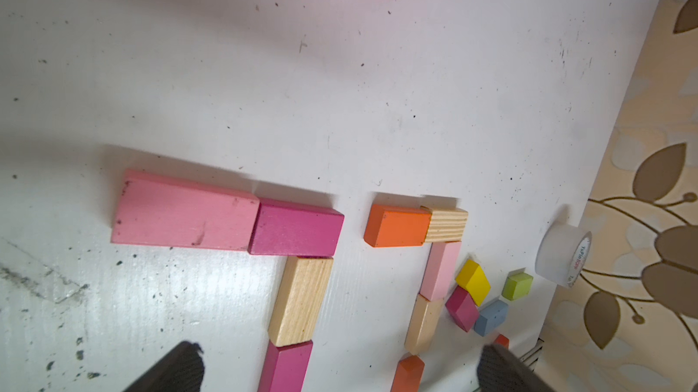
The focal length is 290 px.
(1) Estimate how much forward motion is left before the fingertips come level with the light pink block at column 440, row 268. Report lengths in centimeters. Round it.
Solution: 16 cm
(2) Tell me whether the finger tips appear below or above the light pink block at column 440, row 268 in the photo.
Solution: Below
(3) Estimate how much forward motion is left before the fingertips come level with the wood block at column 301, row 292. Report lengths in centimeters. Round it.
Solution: 8 cm
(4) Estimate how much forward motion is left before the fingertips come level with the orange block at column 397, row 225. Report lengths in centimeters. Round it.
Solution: 13 cm
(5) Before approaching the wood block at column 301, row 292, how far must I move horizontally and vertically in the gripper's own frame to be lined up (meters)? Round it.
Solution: Left: 0.03 m; down: 0.05 m
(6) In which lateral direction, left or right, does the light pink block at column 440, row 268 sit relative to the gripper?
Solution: Right
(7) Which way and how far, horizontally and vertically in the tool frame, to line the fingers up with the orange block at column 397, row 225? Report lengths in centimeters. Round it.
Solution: Right: 4 cm; down: 4 cm
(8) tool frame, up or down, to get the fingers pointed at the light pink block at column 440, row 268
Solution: Down
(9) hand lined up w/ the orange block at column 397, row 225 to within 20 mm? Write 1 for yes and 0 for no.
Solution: 0
